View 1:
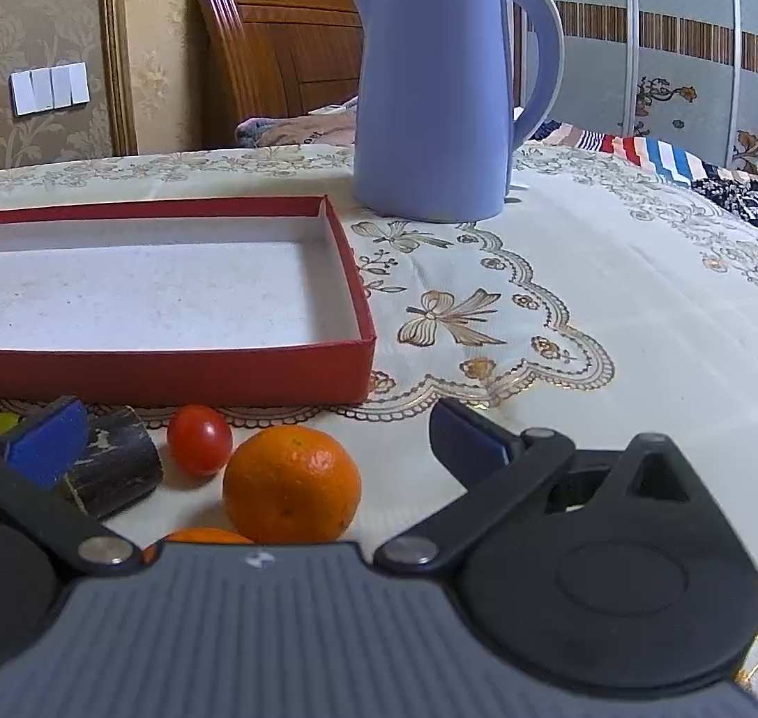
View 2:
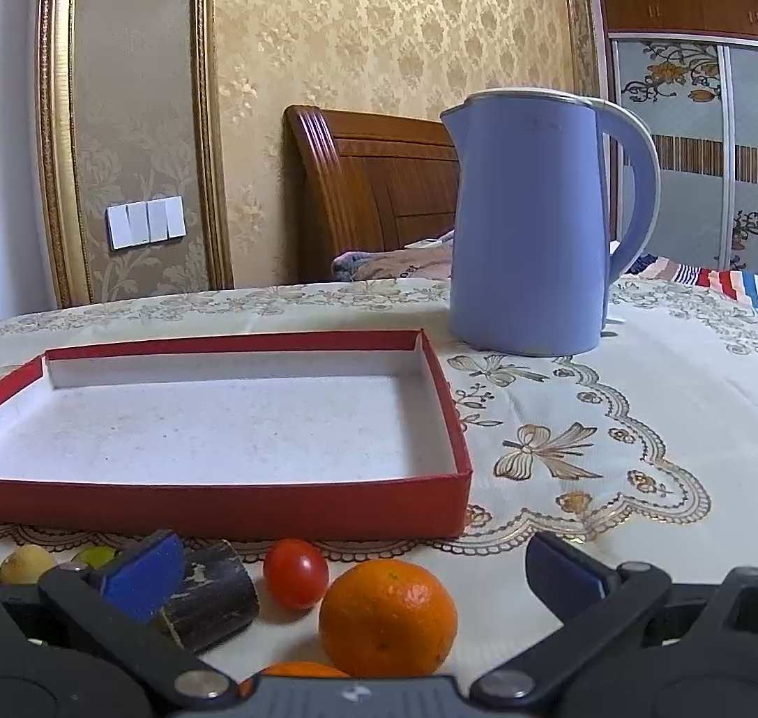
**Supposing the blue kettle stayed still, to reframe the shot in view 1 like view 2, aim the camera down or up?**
Up.

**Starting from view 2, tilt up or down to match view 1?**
Down.

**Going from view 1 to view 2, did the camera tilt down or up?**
Up.

